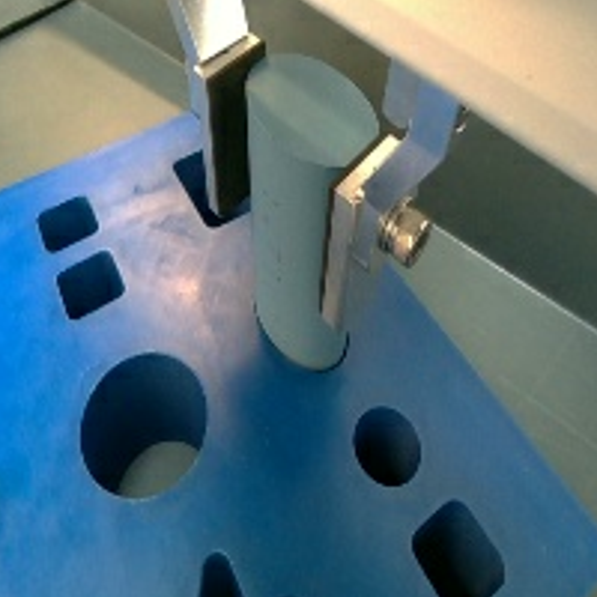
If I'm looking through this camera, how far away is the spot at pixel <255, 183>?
135 millimeters, roughly.
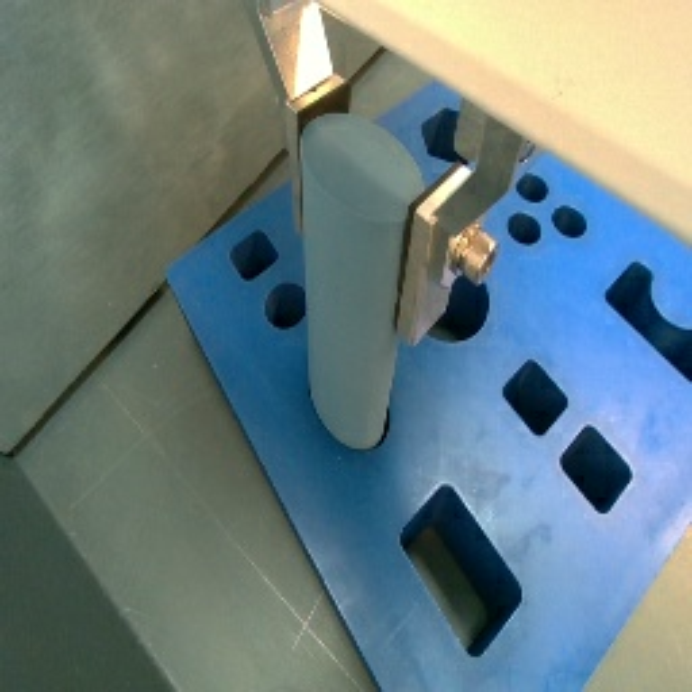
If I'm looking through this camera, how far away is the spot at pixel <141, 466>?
241 millimeters, roughly.
